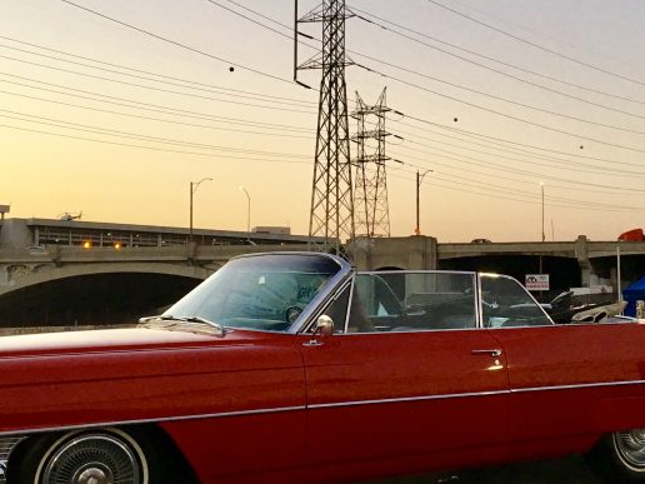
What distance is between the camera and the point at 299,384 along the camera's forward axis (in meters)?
4.53

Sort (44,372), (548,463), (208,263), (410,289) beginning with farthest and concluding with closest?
(208,263) → (548,463) → (410,289) → (44,372)

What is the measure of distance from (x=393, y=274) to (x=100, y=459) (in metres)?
2.02

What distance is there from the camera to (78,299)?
6890 centimetres

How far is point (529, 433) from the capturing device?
5127 millimetres

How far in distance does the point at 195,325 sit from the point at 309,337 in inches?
30.7

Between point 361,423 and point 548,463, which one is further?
point 548,463

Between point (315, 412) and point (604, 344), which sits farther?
point (604, 344)

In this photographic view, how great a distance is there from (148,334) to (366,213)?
202 ft

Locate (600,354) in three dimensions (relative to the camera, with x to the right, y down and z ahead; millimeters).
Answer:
(1769, 717, 5356)

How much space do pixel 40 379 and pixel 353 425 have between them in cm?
158

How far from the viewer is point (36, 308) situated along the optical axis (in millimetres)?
69313

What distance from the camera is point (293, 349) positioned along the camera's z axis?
4.62 meters

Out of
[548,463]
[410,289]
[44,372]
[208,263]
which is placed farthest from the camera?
[208,263]

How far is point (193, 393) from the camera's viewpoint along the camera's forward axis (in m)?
4.34

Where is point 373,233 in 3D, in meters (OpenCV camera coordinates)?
(4.04, -0.67, 67.59)

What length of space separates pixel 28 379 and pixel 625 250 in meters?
66.0

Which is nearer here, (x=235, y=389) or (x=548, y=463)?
(x=235, y=389)

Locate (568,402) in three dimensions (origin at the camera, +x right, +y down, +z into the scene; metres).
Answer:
(1.52, 0.99, 5.22)

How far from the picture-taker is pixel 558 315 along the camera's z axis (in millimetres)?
5753

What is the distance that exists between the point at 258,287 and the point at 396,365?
104 cm

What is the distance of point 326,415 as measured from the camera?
455 cm

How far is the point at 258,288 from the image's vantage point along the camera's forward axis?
5.29 meters
